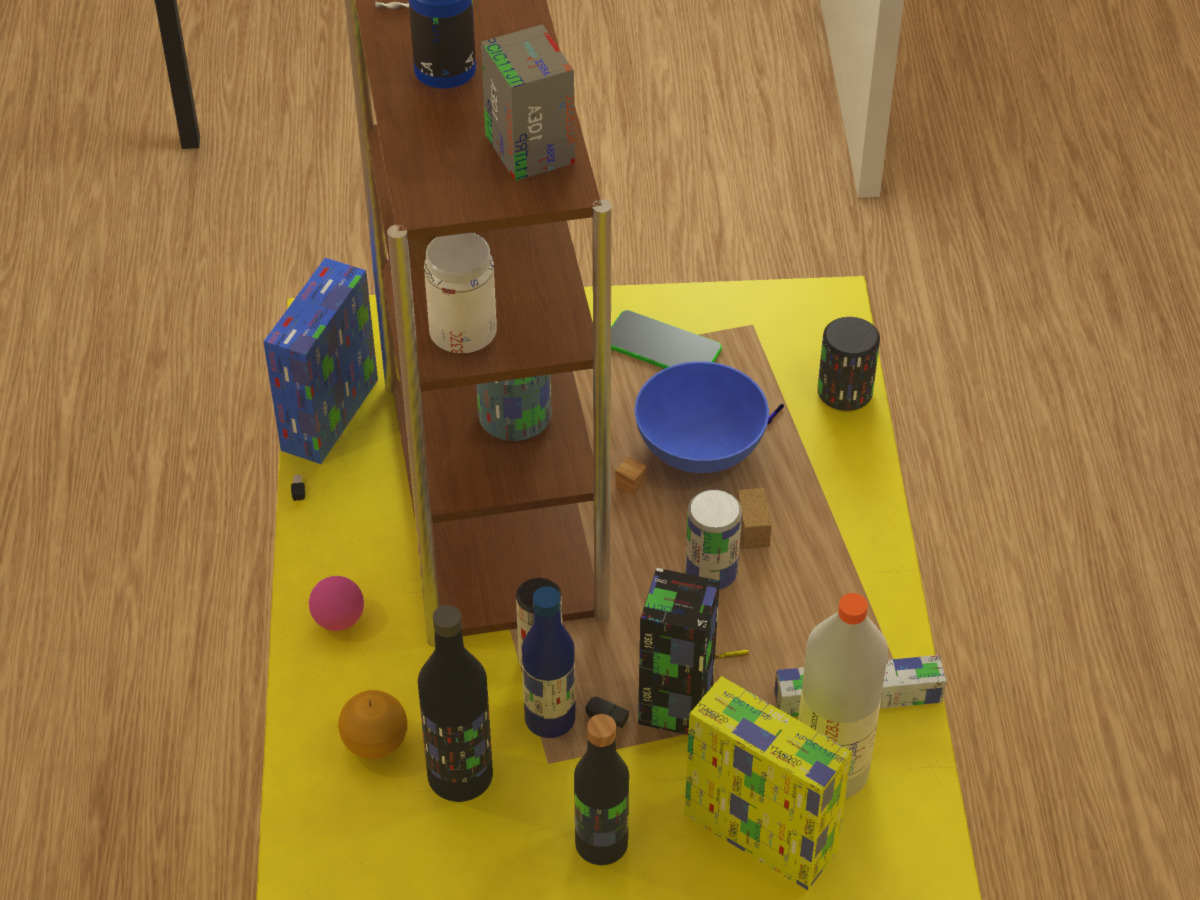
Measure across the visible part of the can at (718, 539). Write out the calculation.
Actual size ≈ 6.4 cm
Edges: (686, 538), (739, 541)
Apparent size = √((739 − 686)² + (541 − 538)²) = 53 px
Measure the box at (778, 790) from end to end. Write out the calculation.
Actual size ≈ 19.8 cm
Edges: (688, 735), (840, 827)
Apparent size = √((840 − 688)² + (827 − 735)²) = 178 px
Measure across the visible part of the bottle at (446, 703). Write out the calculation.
Actual size ≈ 7.4 cm
Edges: (420, 705), (488, 701)
Apparent size = √((488 − 420)² + (705 − 701)²) = 68 px
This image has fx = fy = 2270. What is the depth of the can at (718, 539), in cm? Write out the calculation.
Distance = focal length × actual size ÷ apparent size = 2270 × 6.4 ÷ 53 = 274.1 cm
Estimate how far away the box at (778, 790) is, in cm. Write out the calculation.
Distance = focal length × actual size ÷ apparent size = 2270 × 19.8 ÷ 178 = 252.5 cm
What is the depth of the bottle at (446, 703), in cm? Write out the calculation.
Distance = focal length × actual size ÷ apparent size = 2270 × 7.4 ÷ 68 = 247.0 cm
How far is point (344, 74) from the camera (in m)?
4.401
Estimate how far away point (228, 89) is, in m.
4.371
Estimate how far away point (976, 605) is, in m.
3.547
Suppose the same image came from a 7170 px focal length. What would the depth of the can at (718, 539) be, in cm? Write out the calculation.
Distance = focal length × actual size ÷ apparent size = 7170 × 6.4 ÷ 53 = 865.8 cm
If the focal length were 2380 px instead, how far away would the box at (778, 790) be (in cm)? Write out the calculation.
Distance = focal length × actual size ÷ apparent size = 2380 × 19.8 ÷ 178 = 264.7 cm
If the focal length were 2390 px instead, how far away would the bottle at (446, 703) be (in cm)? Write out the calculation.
Distance = focal length × actual size ÷ apparent size = 2390 × 7.4 ÷ 68 = 260.1 cm
